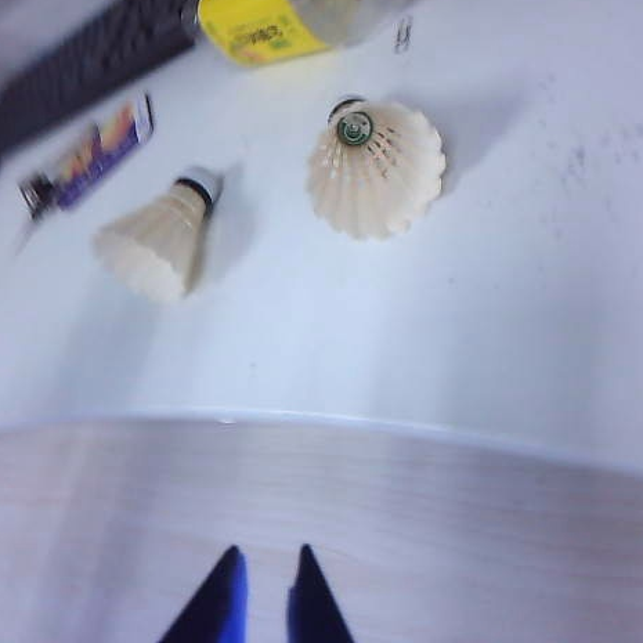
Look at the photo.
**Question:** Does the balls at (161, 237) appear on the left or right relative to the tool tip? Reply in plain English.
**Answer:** To bring the tool in line with the balls at (161, 237), nudge it left.

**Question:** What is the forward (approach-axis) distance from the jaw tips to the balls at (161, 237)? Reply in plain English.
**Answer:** Along where the gripper points, the separation between its tips and the balls at (161, 237) is 259 mm.

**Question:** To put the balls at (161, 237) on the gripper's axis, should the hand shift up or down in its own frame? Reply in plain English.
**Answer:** To aim directly at the balls at (161, 237), the end effector must shift, in its own frame, down.

